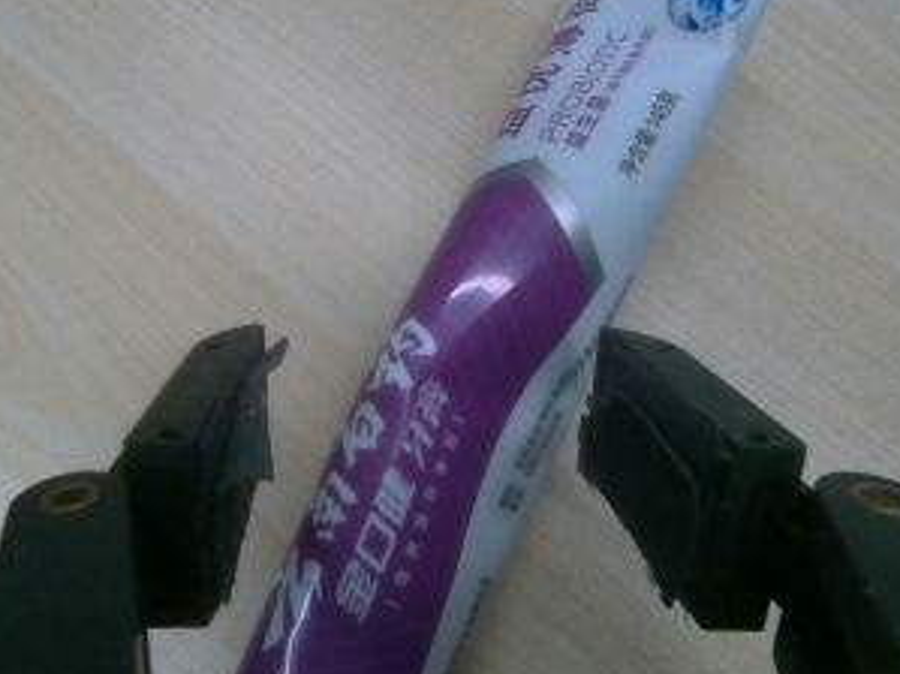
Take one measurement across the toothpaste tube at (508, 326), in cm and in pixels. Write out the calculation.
Physical span ≈ 3.2 cm
Endpoints: (418, 283), (589, 365)
Span in the image = sqrt((589 - 418)^2 + (365 - 283)^2) = 190 px
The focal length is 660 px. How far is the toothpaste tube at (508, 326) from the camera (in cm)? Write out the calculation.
Depth = focal length * physical span / span in the image = 660 * 3.2 / 190 = 11.1 cm
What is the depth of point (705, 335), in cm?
12.9
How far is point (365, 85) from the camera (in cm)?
14.1
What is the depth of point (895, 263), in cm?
13.0
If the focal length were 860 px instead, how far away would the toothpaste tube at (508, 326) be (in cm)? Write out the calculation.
Depth = focal length * physical span / span in the image = 860 * 3.2 / 190 = 14.5 cm
